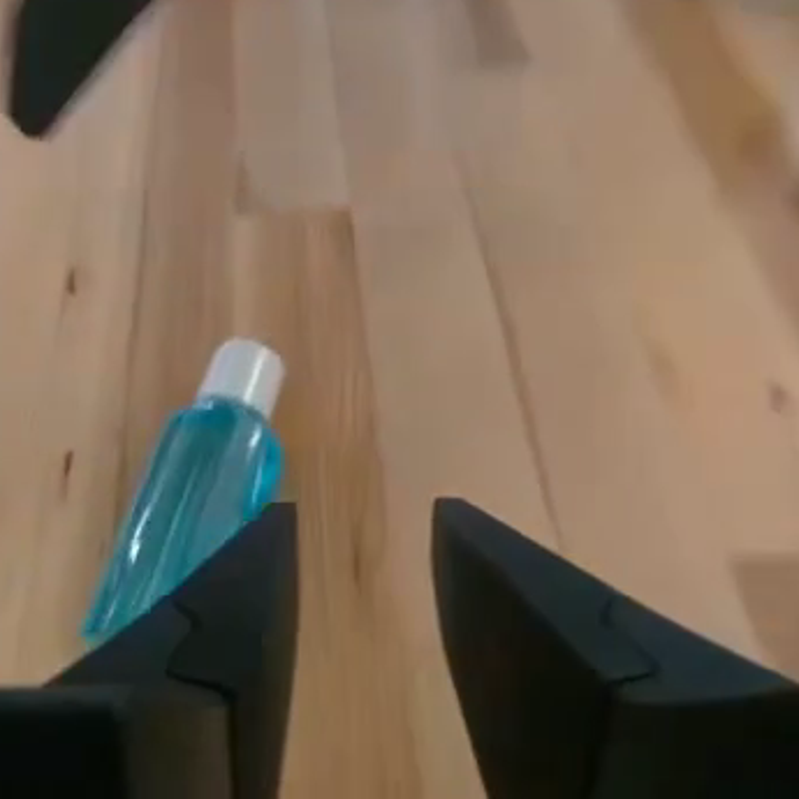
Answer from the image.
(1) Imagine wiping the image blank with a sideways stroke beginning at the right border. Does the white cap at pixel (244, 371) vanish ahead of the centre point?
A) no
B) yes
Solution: A
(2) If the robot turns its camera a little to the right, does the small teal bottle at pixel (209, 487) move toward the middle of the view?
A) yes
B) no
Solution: B
